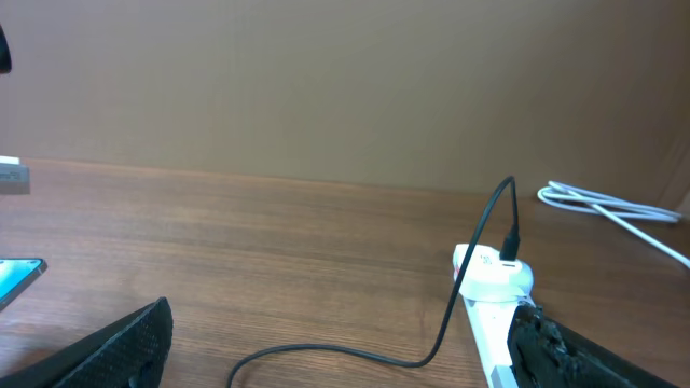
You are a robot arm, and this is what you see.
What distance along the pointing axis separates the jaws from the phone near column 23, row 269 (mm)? 148
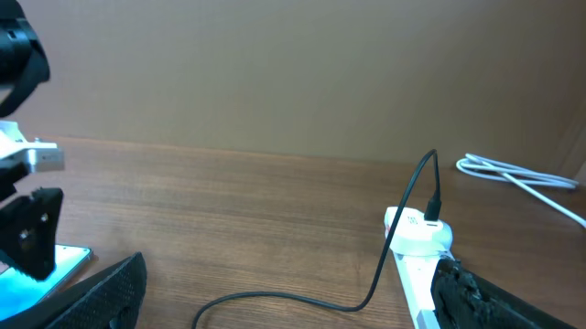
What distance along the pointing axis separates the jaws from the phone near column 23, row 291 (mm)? 137
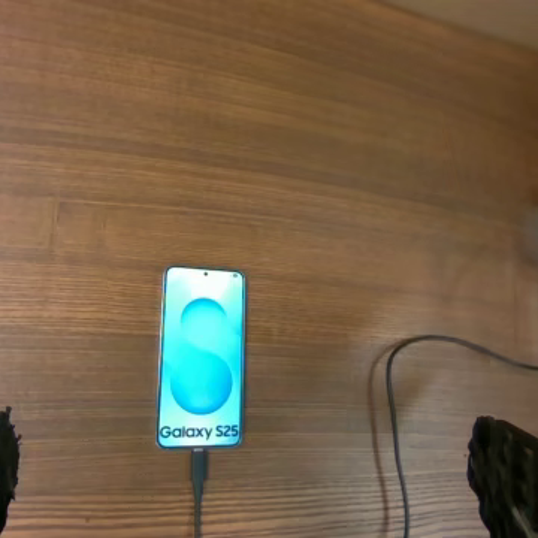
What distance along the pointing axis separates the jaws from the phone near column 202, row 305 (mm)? 282
